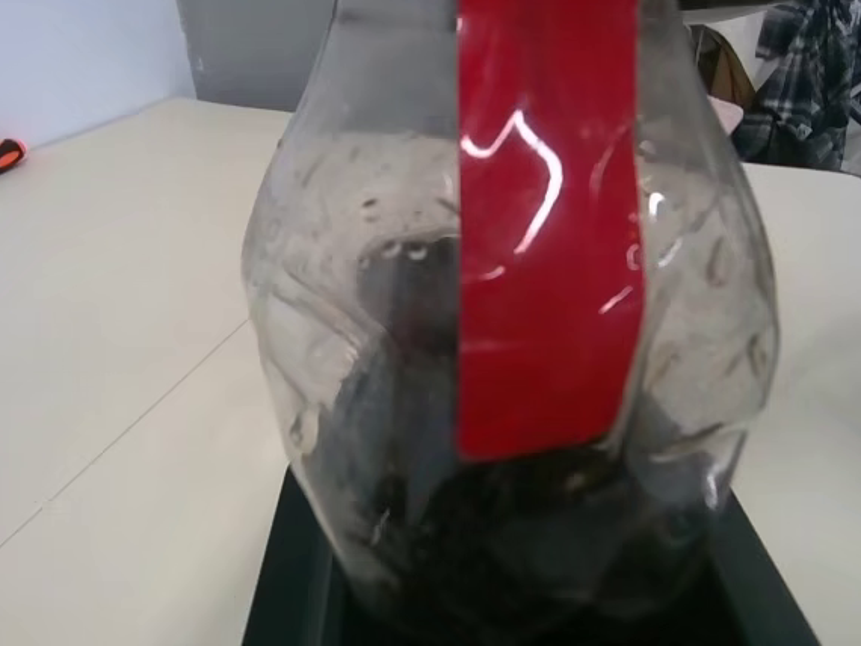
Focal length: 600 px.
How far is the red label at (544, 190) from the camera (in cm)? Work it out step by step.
Physical size ≈ 1.8 cm
Edges: (460, 190), (636, 191)
Size in pixels = sqrt((636 - 460)^2 + (191 - 190)^2) = 176 px
Depth = focal length * physical size / size in pixels = 600 * 1.8 / 176 = 6.1 cm
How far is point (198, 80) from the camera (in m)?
0.86
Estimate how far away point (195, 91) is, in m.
0.87
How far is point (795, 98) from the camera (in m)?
1.18
